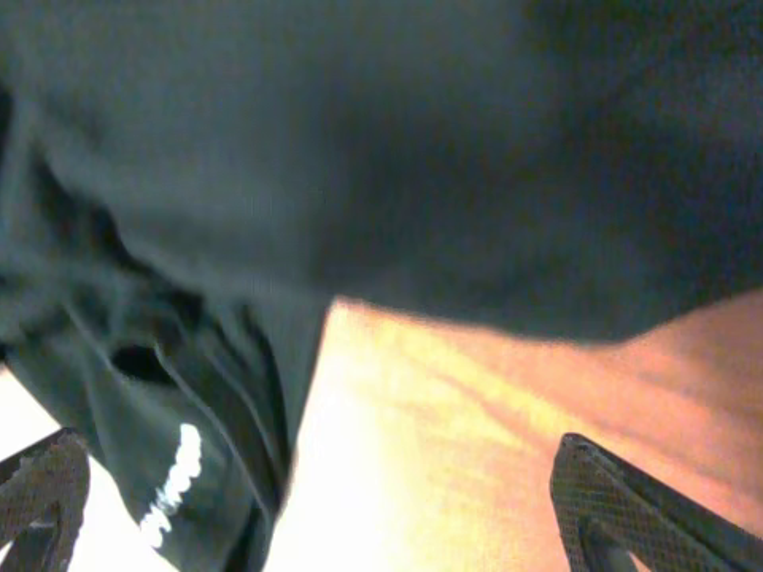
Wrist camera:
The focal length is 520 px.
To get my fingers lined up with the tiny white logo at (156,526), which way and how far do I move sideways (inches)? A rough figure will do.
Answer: Best guess: 3 inches left.
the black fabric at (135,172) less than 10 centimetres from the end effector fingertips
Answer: Nope.
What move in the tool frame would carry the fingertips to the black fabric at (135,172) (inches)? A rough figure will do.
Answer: It's 3 inches left, 1 inch up and 6 inches forward in the gripper's frame.
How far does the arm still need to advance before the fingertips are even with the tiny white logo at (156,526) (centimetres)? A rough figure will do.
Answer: 9 centimetres in the pointing direction.
